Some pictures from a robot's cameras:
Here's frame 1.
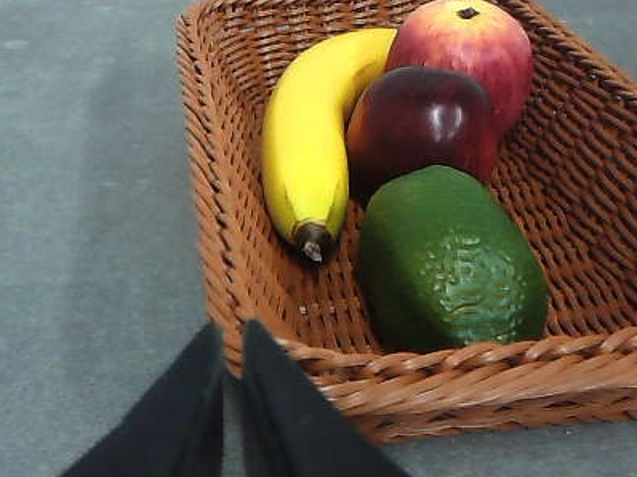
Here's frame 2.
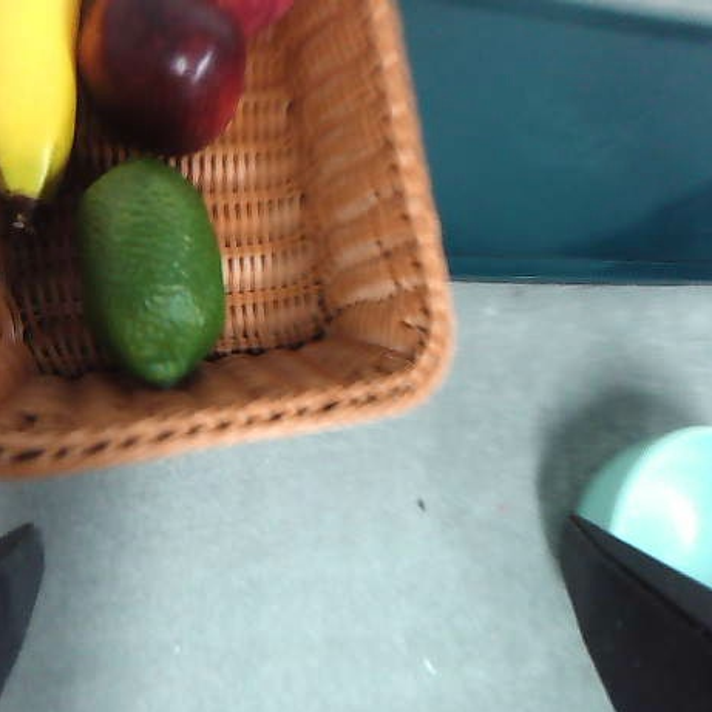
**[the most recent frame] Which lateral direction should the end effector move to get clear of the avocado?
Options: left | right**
right

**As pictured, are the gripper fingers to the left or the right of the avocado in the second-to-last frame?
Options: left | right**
left

